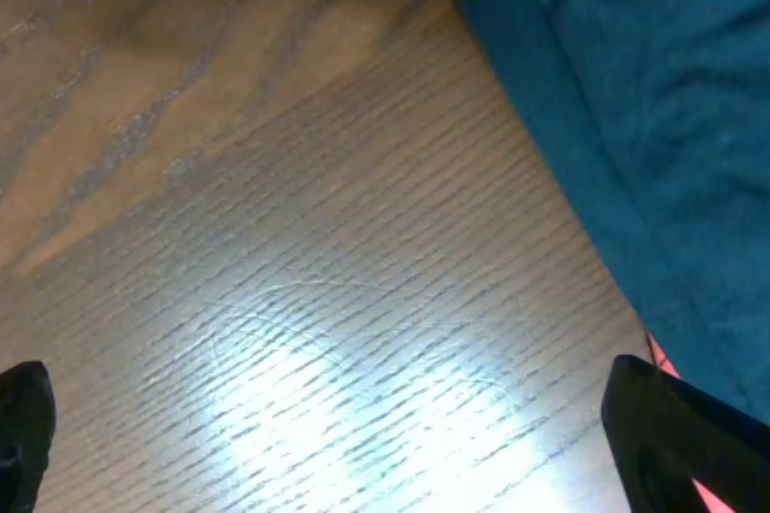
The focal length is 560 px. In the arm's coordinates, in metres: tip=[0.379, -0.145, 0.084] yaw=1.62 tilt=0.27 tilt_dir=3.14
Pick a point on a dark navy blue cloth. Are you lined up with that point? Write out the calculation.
Dark navy blue cloth: at (670, 12)
Where the gripper would land: (320, 260)
Offset right in the picture ~ 0.100 m
Offset up in the picture ~ 0.078 m
Picture right, in the arm's axes = (cos(yaw), sin(yaw)) = (cos(1.62), sin(1.62)) = (-0.049, 0.999)
Picture up, in the arm's axes = (-sin(yaw), cos(yaw)) = (-0.999, -0.049)
Move = offset right * picture right + offset up * picture up = 0.100 * (-0.049, 0.999) + 0.078 * (-0.999, -0.049) = (-0.083, 0.096) m
Goal = tip + move = (0.379, -0.145) + (-0.083, 0.096) = (0.296, -0.049) m
Length of the move = sqrt((-0.083)**2 + 0.096**2) = 0.127 m
Lined up (within 0.02 m)? 0.127 >= 0.02, so no
